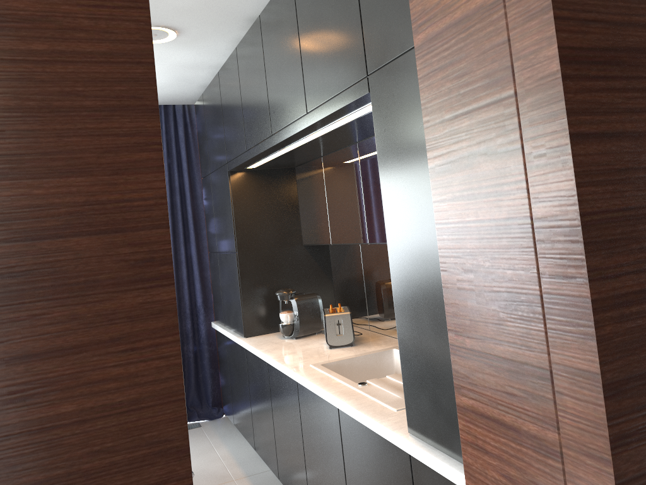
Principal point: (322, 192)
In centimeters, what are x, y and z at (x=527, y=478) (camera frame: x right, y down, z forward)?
(40, 55, 108)

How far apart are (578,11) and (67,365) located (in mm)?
946

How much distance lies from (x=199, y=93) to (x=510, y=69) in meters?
3.54

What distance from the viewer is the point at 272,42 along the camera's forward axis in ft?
8.85

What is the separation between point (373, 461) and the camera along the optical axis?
2020 millimetres

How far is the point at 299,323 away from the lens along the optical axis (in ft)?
11.2

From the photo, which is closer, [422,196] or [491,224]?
[491,224]

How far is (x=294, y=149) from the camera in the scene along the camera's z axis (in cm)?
303

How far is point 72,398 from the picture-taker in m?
0.61

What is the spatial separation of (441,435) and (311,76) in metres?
1.41

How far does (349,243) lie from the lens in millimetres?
3188

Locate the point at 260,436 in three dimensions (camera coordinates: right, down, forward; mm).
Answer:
(-386, 1514, 3463)

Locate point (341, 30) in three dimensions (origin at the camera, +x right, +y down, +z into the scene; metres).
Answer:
(0.07, -0.58, 1.99)

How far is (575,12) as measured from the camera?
0.96 meters

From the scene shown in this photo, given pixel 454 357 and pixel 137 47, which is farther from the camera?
pixel 454 357

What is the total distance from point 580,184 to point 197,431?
3.98 metres

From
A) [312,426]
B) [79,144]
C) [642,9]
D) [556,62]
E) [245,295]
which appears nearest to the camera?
[79,144]

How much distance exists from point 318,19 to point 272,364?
5.95 ft

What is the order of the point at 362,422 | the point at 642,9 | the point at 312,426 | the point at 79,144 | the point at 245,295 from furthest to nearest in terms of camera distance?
the point at 245,295 > the point at 312,426 > the point at 362,422 > the point at 642,9 > the point at 79,144

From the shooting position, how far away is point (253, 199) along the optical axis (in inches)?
149

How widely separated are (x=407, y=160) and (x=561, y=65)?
0.75 metres

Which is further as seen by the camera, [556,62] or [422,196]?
[422,196]

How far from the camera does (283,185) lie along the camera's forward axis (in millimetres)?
3863
